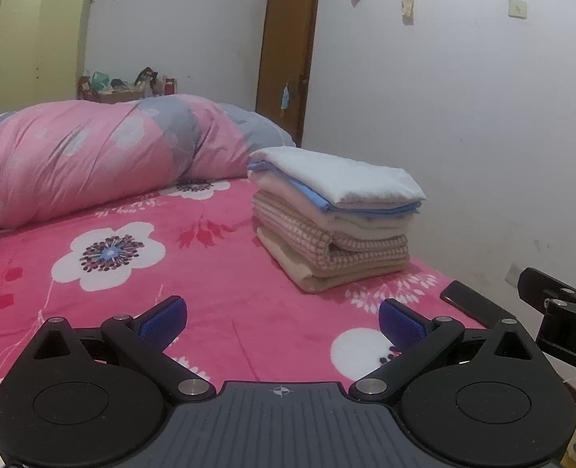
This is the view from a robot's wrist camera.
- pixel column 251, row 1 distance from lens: 2.13 metres
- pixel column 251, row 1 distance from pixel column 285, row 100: 1.18 metres
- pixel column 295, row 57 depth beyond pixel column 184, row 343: 1.60 metres
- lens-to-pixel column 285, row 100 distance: 2.07 metres
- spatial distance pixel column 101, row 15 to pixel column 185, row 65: 0.93 metres
